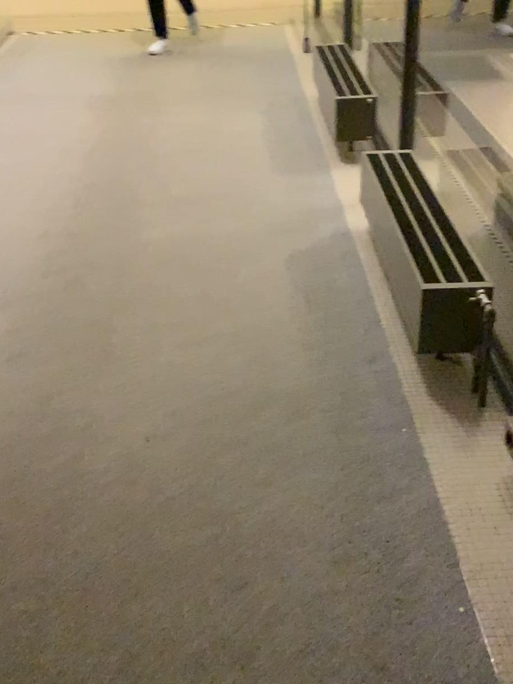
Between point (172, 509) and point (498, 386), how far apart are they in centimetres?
98

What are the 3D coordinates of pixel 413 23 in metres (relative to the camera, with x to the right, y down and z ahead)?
(0.63, -1.29, 3.56)

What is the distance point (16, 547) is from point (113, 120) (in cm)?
331

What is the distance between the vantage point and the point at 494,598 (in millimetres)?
1860

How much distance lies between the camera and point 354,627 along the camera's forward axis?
71.1 inches

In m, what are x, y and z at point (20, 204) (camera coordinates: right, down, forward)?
(-1.02, -0.59, 3.89)

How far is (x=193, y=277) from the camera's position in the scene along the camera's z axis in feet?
10.5

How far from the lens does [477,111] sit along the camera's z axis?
4.54 metres

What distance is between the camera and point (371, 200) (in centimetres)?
298

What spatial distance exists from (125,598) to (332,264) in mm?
1666

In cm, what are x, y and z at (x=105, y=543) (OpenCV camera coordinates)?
(-34, 45, 205)

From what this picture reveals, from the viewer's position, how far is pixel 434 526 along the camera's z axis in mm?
2049

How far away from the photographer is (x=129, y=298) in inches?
122

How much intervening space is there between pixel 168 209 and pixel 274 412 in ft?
5.17

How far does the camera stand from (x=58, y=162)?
4.34 meters

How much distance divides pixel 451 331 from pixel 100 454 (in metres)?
1.00

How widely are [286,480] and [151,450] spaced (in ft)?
1.21

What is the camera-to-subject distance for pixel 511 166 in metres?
3.46
